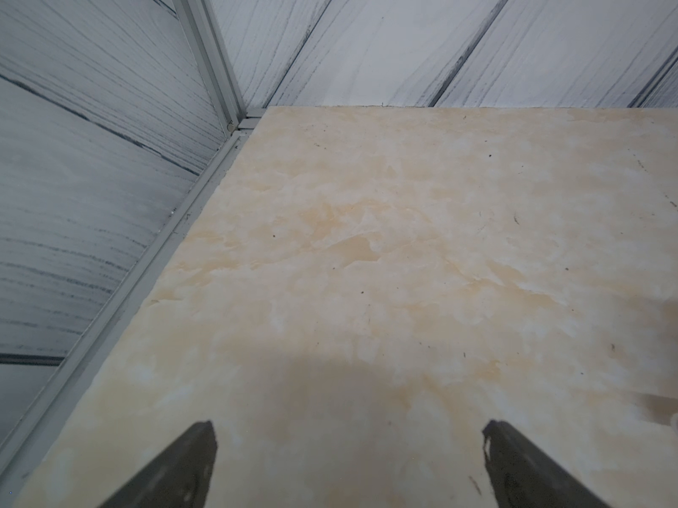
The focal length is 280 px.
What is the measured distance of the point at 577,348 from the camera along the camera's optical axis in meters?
0.16

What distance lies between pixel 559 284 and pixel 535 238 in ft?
0.13

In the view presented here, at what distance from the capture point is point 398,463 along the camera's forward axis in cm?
13.4

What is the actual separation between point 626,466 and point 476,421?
66 mm

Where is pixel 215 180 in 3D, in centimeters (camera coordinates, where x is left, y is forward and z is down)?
(13.1, 30.2, -7.3)

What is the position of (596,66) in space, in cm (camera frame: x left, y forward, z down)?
(-29.9, 34.0, -20.5)

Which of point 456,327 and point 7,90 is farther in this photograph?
point 7,90

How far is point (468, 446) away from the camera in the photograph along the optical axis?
0.450ft

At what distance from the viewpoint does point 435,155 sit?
0.29 m

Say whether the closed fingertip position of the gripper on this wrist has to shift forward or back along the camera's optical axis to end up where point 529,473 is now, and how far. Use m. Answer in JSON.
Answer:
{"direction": "back", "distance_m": 0.024}

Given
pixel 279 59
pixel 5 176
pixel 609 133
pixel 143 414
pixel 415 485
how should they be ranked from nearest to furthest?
pixel 415 485
pixel 143 414
pixel 5 176
pixel 609 133
pixel 279 59

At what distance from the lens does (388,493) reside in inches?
5.03

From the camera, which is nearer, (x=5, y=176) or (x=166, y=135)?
(x=5, y=176)

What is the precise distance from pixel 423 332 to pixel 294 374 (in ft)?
0.27

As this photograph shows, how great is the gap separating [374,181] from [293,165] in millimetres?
86

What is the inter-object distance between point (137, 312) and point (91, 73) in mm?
219

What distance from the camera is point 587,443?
0.446ft

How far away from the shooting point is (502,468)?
80 millimetres

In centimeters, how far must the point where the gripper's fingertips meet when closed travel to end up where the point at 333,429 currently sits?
6.0

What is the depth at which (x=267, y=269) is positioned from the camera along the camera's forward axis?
0.21 meters

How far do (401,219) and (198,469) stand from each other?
0.20 metres

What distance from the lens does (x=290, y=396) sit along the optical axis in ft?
0.51

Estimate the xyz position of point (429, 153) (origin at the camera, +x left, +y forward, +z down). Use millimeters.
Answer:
(-92, 292, -95)

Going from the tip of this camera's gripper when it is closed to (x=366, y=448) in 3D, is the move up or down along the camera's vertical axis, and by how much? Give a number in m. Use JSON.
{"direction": "down", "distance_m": 0.038}

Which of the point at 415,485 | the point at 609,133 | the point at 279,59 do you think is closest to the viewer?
the point at 415,485

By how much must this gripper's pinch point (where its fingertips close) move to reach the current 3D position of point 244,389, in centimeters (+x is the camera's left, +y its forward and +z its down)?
(5.3, 6.5, 1.9)

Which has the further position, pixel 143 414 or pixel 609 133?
pixel 609 133
